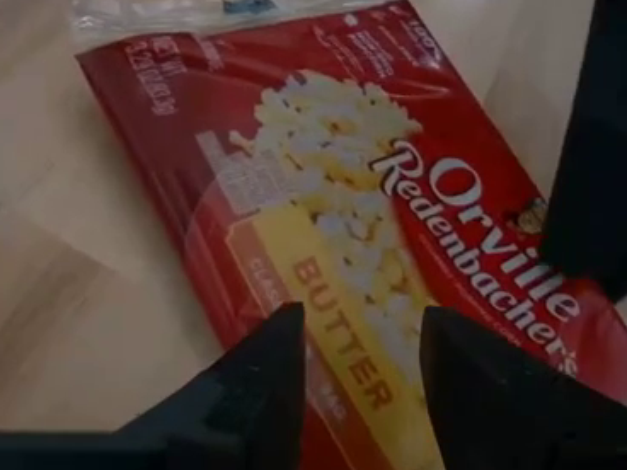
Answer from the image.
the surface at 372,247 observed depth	0.13 m
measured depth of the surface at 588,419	0.06 m
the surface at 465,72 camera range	0.19 m
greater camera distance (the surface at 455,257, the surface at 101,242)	the surface at 455,257
